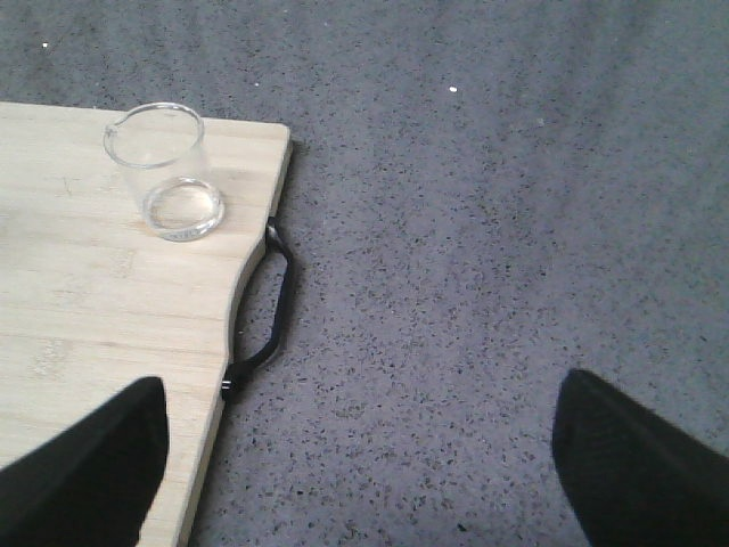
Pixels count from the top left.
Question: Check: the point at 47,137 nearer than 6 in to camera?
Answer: no

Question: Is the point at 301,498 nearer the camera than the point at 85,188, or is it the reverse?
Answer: the point at 301,498

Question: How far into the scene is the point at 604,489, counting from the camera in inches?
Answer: 3.4 in

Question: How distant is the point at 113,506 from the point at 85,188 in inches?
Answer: 12.0 in

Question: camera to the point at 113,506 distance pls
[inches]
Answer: 3.1 in

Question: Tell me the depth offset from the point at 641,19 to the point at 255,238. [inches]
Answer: -7.5 in

